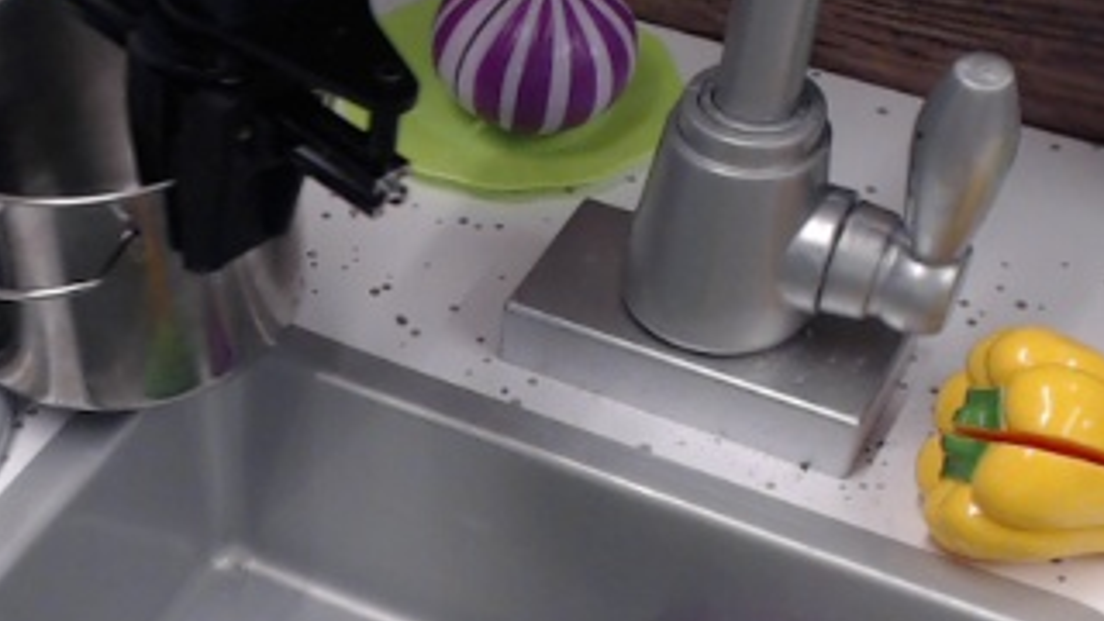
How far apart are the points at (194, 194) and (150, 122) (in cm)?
1.8
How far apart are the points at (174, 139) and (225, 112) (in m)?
0.04
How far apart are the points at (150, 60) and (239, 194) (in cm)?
3.3
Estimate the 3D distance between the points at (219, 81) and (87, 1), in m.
0.05
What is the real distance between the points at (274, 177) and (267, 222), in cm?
1.2
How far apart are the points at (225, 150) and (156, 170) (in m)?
0.03
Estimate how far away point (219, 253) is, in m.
0.45
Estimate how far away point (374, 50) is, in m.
0.41
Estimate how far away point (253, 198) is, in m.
0.46
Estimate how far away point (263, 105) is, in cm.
42.5
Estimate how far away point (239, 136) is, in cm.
42.6
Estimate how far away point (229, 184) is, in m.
0.44
